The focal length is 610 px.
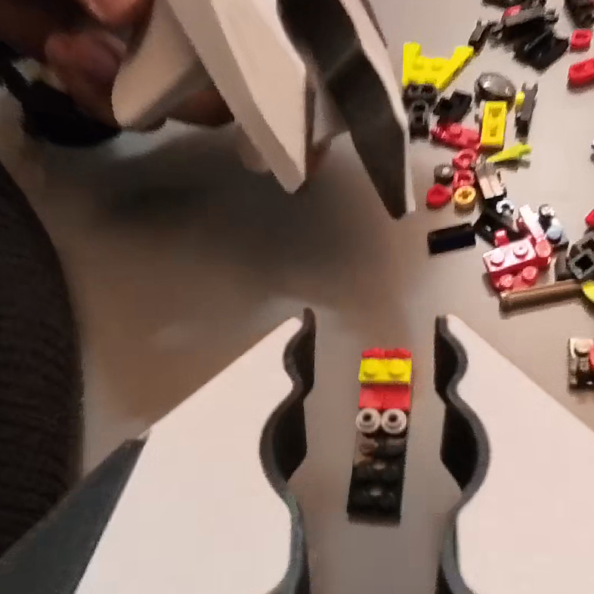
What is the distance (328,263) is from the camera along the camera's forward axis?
0.230m

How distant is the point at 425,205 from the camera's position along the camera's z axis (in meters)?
0.230

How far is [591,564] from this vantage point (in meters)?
0.066

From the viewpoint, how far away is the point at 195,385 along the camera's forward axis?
219 millimetres

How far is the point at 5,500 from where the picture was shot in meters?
0.198

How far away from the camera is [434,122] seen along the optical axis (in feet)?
0.827

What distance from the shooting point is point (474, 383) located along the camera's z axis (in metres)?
0.103

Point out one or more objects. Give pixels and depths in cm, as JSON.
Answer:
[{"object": "small built strip", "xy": [382, 425], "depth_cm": 18.2}]
